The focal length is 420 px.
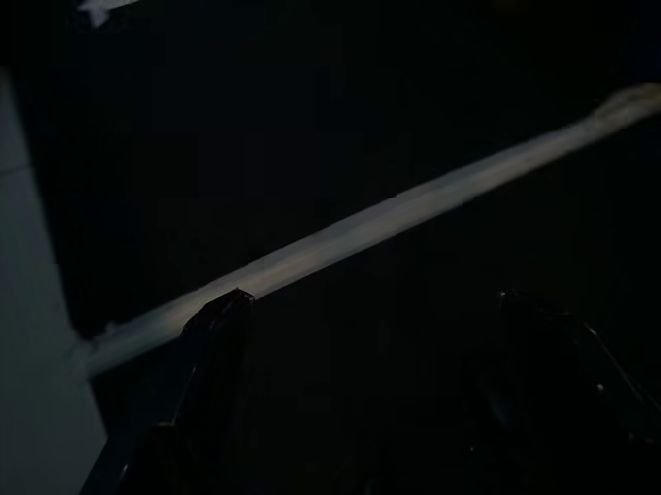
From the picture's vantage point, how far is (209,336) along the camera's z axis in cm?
8.5

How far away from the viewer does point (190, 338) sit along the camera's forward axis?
8.4 centimetres

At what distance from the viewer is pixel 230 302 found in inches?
3.91

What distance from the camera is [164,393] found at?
0.233 feet

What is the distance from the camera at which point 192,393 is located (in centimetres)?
7.1

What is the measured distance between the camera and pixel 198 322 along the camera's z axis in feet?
0.299

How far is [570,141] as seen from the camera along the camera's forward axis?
810 millimetres

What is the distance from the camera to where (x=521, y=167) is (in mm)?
790
